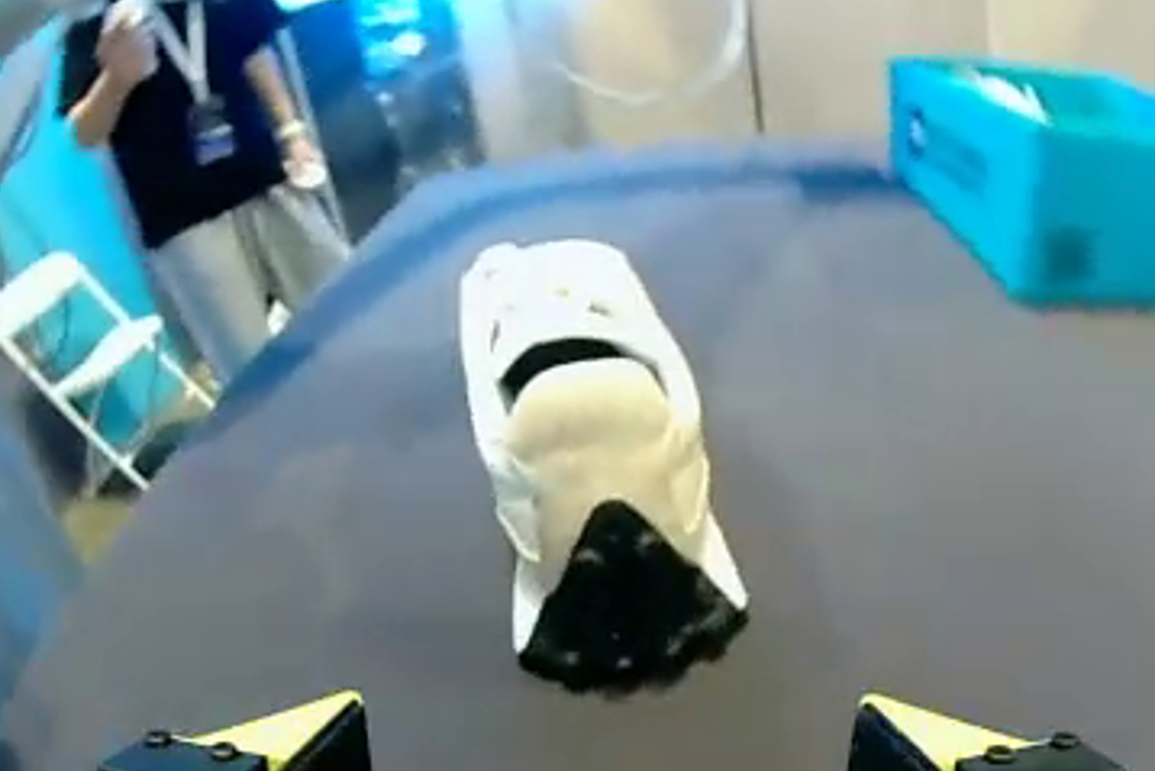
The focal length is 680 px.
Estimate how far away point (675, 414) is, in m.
0.221
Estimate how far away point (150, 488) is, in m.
0.413
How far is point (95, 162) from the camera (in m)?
1.802
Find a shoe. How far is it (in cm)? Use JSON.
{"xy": [627, 588], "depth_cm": 22.2}
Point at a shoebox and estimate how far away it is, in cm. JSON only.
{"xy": [1088, 185], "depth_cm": 36.4}
